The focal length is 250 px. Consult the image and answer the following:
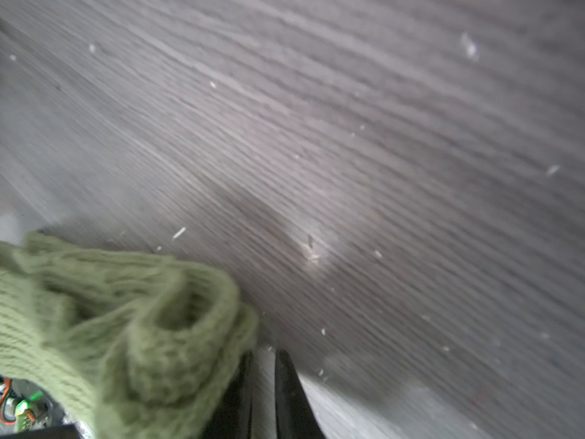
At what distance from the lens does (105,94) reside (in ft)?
0.317

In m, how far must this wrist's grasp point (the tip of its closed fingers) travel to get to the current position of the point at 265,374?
0.017

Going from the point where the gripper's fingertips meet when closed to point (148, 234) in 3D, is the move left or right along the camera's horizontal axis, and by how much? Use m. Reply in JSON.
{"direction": "left", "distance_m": 0.060}

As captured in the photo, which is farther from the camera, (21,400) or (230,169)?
(21,400)

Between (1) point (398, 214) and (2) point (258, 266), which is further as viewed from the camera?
(2) point (258, 266)

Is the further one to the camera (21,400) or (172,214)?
(21,400)

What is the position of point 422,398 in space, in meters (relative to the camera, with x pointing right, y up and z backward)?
(0.041, -0.053, -0.082)

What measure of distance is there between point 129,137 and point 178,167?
0.092ft

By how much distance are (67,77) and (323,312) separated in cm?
14.5

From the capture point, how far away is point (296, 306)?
0.091 m

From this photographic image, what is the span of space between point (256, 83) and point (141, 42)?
4.9 cm

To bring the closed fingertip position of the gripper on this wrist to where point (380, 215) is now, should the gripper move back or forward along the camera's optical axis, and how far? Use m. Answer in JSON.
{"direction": "back", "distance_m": 0.023}

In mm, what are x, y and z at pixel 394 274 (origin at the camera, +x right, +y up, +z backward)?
(29, -15, -74)

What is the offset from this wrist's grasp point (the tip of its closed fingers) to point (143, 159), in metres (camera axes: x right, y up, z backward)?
(-0.055, 0.074, -0.003)

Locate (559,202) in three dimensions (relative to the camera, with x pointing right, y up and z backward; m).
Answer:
(0.057, 0.003, -0.057)

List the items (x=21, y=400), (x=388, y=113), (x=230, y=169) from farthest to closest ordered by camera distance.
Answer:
(x=21, y=400) → (x=230, y=169) → (x=388, y=113)

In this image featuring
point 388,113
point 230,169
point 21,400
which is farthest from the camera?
point 21,400

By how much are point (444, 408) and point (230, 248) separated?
0.084 meters

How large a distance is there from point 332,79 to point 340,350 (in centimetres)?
8.1

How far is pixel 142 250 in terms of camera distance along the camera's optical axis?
4.45 inches

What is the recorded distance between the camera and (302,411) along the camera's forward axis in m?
0.065

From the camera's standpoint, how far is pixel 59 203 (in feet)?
0.435

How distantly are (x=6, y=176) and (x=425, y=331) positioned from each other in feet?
0.826

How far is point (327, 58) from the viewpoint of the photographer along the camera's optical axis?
0.066 metres

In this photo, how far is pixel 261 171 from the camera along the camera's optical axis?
0.080m

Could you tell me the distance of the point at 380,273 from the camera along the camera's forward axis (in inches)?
2.99

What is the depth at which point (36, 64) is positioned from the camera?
0.109 metres
